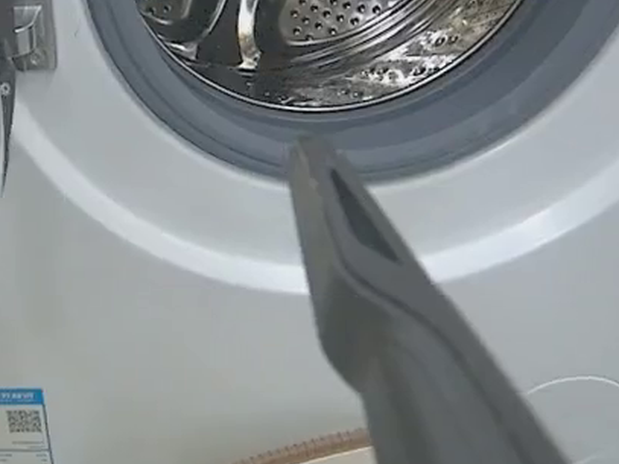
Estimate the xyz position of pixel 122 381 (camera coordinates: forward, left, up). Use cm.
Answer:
(57.1, 14.4, -11.5)

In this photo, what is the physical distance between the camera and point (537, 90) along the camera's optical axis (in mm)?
502

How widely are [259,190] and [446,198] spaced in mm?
129

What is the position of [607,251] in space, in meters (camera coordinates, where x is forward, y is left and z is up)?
(0.565, -0.200, -0.011)

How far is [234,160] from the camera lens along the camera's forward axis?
496 millimetres

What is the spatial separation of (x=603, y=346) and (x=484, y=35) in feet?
0.824

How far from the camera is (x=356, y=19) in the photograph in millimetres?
781

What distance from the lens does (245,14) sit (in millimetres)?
815

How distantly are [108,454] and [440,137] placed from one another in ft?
1.201

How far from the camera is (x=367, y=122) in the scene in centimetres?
52.6

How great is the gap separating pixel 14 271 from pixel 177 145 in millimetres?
147

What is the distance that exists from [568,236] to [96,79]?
336 mm

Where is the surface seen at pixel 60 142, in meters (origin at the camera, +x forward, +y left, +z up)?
(0.464, 0.163, 0.056)

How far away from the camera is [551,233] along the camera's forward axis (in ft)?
1.808

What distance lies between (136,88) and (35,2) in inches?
3.33

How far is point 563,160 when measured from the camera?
534mm

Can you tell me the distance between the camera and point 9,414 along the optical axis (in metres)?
0.578

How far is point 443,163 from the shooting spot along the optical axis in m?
0.523
